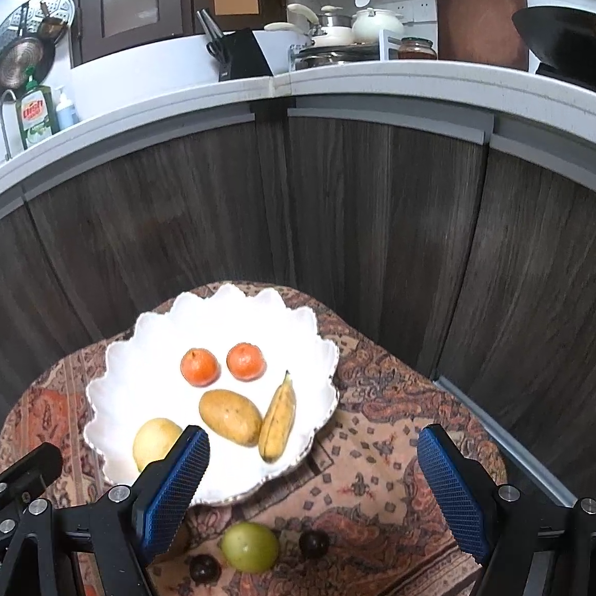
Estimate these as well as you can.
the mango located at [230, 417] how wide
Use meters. 0.047
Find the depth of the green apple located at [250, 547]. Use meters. 0.210
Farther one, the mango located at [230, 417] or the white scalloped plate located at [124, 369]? white scalloped plate
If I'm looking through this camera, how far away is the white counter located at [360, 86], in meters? 0.271
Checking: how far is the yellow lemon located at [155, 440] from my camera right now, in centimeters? 26.4
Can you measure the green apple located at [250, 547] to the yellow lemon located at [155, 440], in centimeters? 13.3
